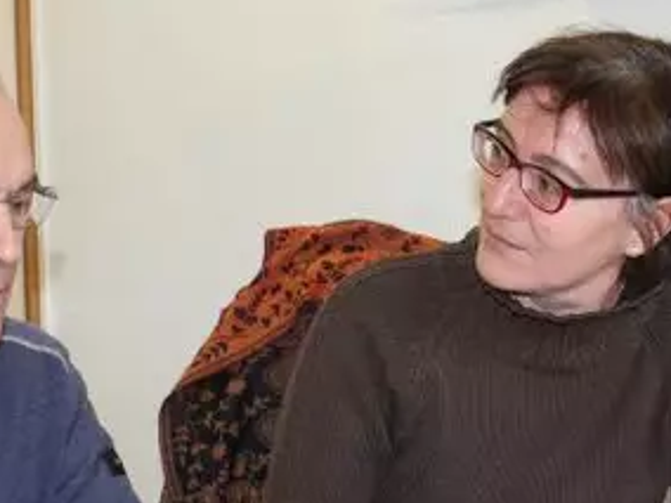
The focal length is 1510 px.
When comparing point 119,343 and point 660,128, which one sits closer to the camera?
point 660,128

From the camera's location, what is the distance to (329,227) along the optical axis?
211cm

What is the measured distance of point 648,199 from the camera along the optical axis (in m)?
1.68

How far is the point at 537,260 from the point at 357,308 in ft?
0.67

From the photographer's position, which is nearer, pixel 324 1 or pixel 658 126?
pixel 658 126

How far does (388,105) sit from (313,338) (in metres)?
1.05

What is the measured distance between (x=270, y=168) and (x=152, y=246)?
0.36 meters

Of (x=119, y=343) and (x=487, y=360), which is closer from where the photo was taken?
(x=487, y=360)

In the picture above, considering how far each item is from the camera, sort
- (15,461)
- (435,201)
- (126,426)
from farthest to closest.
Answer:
1. (126,426)
2. (435,201)
3. (15,461)

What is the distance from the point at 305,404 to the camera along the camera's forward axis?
64.2 inches

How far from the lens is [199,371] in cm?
193

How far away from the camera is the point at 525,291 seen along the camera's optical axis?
1.68 metres

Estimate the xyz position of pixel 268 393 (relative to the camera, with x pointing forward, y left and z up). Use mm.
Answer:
(1903, 85, -179)

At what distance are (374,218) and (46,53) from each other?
958mm

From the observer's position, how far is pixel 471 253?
5.80 ft

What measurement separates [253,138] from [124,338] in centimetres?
54

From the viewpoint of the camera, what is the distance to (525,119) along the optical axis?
1.68 m

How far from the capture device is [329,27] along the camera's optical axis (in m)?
2.74

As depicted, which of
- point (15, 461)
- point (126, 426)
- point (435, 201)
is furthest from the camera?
point (126, 426)

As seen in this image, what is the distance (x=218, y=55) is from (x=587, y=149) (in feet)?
4.55

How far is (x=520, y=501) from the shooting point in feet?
5.38

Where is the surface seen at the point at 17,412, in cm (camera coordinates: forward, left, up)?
(150, 32, -16)

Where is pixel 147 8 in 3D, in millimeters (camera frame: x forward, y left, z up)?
(3036, 378, 489)
